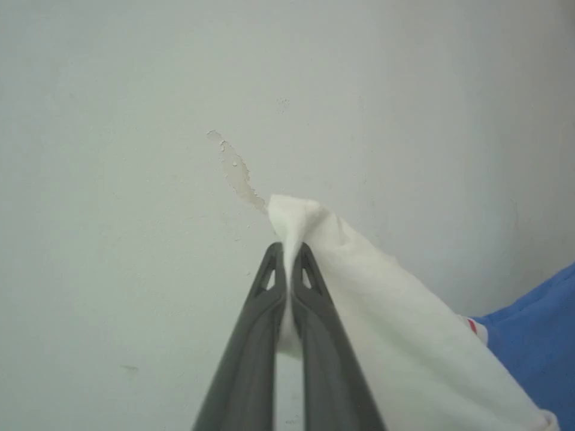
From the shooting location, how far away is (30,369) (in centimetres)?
27.9

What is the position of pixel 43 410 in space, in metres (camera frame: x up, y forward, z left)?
(-0.186, 0.281, 0.233)

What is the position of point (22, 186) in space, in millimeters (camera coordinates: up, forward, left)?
(29, 293, 263)

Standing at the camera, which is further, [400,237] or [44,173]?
[400,237]

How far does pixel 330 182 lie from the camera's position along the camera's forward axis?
15.66 inches

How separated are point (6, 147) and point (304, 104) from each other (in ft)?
1.07

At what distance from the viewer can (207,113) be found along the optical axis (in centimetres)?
35.0

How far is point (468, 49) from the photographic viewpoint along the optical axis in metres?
0.48

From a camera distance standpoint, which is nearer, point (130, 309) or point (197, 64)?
point (130, 309)

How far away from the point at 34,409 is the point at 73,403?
3.3 cm

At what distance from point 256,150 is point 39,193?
0.749 ft

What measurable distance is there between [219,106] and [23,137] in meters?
0.20

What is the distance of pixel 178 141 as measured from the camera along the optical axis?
33.8 centimetres

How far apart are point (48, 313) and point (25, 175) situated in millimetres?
139

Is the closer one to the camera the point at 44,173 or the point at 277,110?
the point at 44,173

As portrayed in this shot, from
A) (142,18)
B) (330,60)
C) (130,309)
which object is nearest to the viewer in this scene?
(130,309)

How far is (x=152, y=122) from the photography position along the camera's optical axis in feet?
1.09

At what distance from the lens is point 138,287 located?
0.29m

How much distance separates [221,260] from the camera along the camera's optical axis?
31.3cm

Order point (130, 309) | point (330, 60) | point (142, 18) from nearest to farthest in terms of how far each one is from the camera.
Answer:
point (130, 309) < point (142, 18) < point (330, 60)

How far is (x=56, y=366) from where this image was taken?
28.5cm

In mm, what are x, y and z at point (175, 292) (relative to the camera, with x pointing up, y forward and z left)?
(-75, 293, 108)

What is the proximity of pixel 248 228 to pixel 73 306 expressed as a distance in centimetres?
18.5
